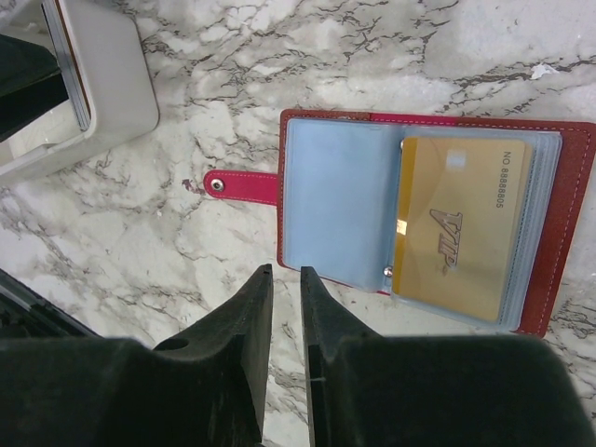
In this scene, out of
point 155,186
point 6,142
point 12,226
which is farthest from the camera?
point 12,226

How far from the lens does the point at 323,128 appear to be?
0.206m

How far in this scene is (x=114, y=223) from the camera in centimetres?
34.9

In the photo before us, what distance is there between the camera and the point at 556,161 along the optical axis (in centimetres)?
15.5

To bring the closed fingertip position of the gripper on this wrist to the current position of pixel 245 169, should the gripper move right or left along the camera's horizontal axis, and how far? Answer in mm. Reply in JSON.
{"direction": "left", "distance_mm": 33}

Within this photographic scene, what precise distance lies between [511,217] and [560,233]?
0.97 inches

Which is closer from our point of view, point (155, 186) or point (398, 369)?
point (398, 369)

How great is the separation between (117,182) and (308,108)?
20.8 cm

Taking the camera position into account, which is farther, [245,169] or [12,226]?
[12,226]

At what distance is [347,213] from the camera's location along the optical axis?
0.693ft

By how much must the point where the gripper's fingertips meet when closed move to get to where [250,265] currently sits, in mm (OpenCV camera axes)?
(-31, 10, 123)

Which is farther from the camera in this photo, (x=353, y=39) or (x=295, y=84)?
(x=295, y=84)

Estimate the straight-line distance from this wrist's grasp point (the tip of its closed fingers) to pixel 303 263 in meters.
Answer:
0.087

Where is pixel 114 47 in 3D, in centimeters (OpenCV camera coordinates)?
(-12.6, -12.1, 24.3)

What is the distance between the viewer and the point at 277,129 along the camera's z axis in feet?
0.770

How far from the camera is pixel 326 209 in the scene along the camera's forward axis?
217 mm

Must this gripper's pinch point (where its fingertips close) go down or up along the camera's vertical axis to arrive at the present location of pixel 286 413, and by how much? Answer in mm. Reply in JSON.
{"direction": "down", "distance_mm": 130}

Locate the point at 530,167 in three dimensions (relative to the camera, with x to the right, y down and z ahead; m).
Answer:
(0.098, -0.025, 0.154)

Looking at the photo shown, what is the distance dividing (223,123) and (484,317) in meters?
0.200

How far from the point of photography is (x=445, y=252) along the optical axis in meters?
0.180

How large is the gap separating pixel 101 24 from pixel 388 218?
0.221m

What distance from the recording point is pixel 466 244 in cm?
17.4

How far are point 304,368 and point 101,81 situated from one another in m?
0.240

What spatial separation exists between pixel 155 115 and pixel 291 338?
199 millimetres

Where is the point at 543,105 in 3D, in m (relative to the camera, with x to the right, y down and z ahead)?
(0.109, -0.054, 0.162)

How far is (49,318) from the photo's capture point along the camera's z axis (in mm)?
460

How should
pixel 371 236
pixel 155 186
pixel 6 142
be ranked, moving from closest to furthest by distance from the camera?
pixel 371 236 → pixel 155 186 → pixel 6 142
